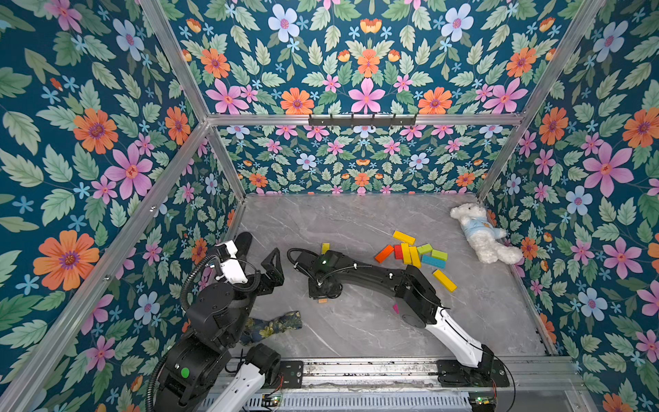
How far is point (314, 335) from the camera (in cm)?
82.8
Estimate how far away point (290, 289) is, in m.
0.94
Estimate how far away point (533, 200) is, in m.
0.93
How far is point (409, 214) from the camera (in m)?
1.15
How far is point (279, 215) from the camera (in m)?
1.15
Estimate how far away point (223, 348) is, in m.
0.43
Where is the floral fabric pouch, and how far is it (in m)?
(254, 330), 0.798 m
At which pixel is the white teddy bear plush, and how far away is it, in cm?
(479, 230), 98.5 cm
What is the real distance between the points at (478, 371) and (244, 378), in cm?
58.2
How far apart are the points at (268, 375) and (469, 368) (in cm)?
52.5
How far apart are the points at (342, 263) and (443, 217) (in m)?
0.68
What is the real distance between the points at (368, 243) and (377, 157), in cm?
38.0
